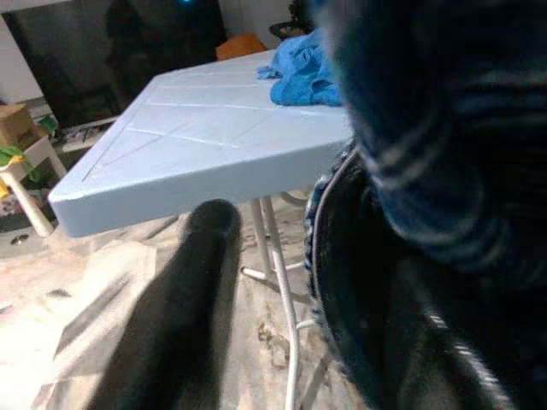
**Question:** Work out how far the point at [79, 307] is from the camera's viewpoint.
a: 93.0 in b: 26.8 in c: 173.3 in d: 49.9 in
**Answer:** d

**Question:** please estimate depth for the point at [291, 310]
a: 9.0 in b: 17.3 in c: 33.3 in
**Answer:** c

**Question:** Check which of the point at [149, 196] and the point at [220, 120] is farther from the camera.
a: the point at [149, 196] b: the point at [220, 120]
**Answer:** b

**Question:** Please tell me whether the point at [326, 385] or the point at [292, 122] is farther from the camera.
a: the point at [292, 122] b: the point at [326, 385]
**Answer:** b

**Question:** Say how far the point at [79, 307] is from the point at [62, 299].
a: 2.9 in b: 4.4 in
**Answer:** b

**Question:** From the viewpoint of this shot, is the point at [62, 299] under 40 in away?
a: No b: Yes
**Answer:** a

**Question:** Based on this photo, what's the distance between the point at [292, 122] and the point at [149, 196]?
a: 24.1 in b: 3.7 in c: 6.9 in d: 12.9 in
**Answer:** c

